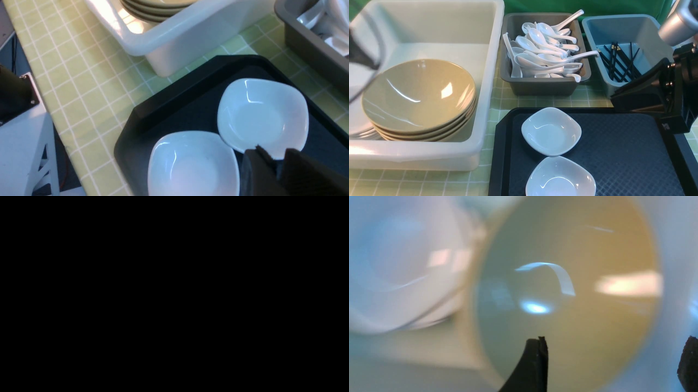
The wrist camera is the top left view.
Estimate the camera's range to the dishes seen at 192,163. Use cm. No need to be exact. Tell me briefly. Its depth is about 38 cm.
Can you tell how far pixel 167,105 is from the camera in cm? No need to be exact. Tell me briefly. The depth is 40 cm.
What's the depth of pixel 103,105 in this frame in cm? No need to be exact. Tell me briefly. 45 cm, roughly.
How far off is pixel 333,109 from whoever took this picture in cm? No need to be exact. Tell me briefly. Approximately 39 cm.
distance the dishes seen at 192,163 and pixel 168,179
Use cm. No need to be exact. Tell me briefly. Around 4 cm, point to point.
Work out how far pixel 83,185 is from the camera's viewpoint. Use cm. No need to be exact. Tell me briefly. 39 cm.
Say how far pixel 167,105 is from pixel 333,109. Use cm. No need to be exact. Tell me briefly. It comes to 26 cm.
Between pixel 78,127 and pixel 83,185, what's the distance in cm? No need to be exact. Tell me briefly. Around 10 cm, point to point.
